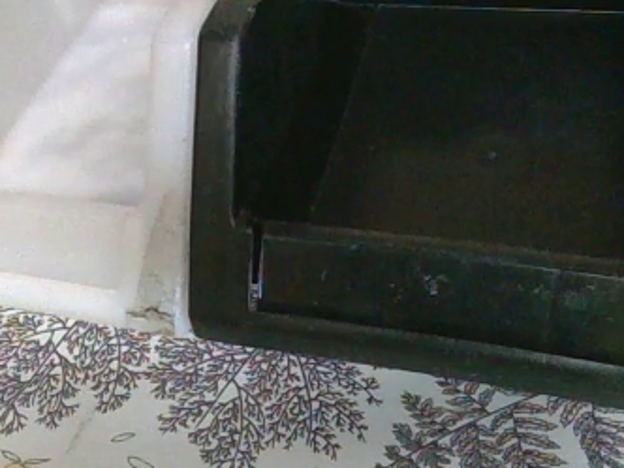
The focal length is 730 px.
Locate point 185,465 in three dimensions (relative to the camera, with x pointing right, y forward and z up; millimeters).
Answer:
(-30, 173, -55)

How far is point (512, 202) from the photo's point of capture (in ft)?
0.70

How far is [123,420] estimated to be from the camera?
0.18 metres

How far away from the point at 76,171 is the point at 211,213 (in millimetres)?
113

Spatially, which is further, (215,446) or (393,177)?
(393,177)

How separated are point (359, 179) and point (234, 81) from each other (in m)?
0.08

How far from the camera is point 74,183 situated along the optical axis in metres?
0.24

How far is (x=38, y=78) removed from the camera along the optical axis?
0.915 feet

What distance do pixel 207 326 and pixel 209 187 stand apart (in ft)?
0.10

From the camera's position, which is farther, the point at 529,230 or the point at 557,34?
the point at 557,34

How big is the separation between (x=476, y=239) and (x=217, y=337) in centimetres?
8.4

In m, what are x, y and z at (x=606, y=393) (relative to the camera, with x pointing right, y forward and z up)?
(0.054, 0.139, -0.030)

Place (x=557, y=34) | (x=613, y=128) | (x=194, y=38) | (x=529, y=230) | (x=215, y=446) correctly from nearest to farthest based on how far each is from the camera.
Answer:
(x=194, y=38)
(x=215, y=446)
(x=529, y=230)
(x=613, y=128)
(x=557, y=34)

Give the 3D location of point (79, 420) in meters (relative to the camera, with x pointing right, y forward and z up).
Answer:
(-0.059, 0.183, -0.048)

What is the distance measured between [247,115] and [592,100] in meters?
0.13

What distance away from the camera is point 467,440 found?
0.559 ft

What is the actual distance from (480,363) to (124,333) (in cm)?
10.2

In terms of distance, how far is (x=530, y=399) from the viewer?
17.6cm

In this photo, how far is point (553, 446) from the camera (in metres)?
0.17

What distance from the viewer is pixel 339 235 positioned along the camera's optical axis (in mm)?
144

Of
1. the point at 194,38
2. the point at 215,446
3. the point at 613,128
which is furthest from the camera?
the point at 613,128

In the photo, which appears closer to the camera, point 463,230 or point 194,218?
point 194,218

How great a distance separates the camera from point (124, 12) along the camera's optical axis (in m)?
0.31
